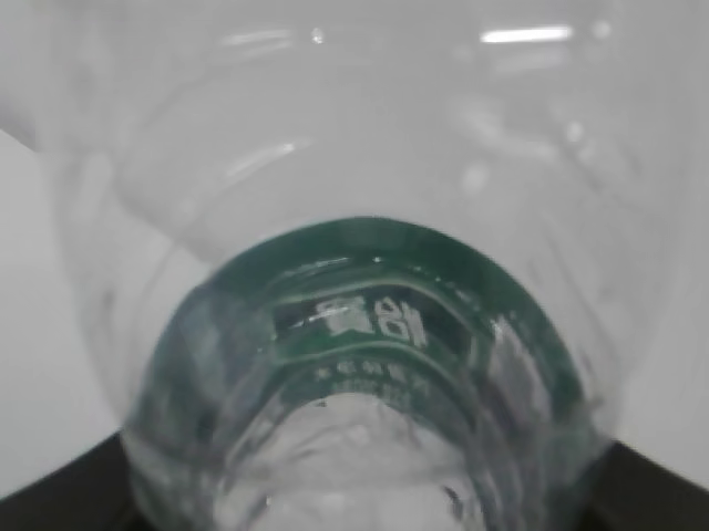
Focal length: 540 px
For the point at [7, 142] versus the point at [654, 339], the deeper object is the point at [7, 142].
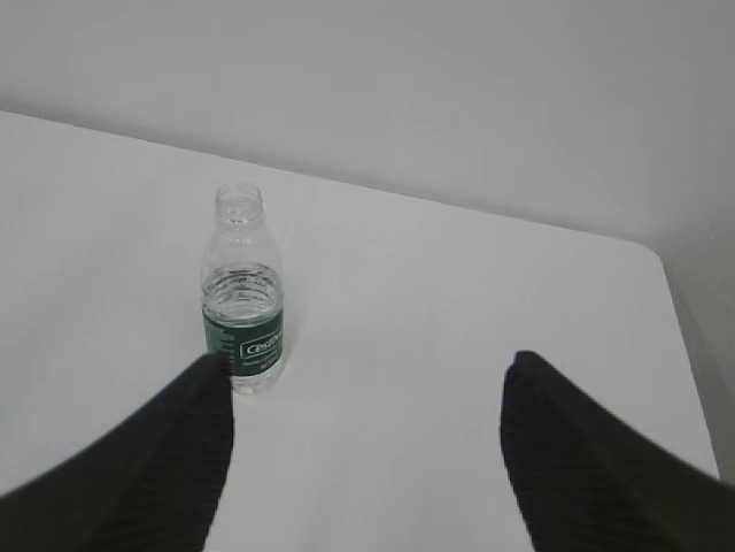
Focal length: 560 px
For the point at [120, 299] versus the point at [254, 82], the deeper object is the point at [254, 82].
